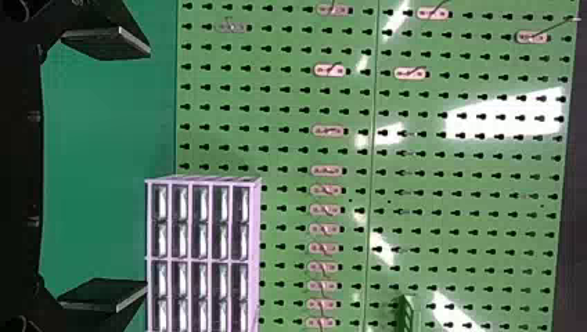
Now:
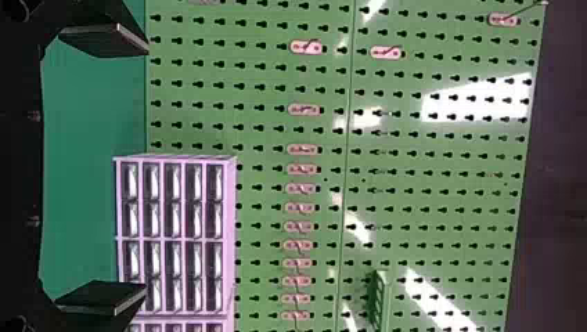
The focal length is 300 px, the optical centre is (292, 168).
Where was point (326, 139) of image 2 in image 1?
[350, 159]
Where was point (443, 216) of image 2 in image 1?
[474, 239]
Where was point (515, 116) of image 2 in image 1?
[549, 135]
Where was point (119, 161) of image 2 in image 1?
[150, 183]
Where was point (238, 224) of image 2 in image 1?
[263, 245]
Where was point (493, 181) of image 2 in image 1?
[528, 203]
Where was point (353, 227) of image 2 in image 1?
[379, 249]
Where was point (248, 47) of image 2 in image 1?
[273, 71]
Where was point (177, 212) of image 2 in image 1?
[204, 233]
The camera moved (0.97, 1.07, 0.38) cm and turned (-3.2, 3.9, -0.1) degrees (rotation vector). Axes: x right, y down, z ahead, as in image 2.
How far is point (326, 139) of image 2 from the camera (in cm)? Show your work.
In image 1: (350, 159)
Lens distortion: small
Without the rotation = (350, 159) rotated by (3.2, -3.9, 0.1) degrees = (329, 142)
Disparity in x = 329 − 326 = 3 px, too small to triangulate
Estimated depth ≈ 75.9 cm
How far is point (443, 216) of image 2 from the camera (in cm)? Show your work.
In image 1: (474, 239)
Lens distortion: small
Without the rotation = (474, 239) rotated by (3.2, -3.9, 0.1) degrees = (445, 220)
Disparity in y = 220 − 216 = 4 px, too small to triangulate
Estimated depth ≈ 80.5 cm
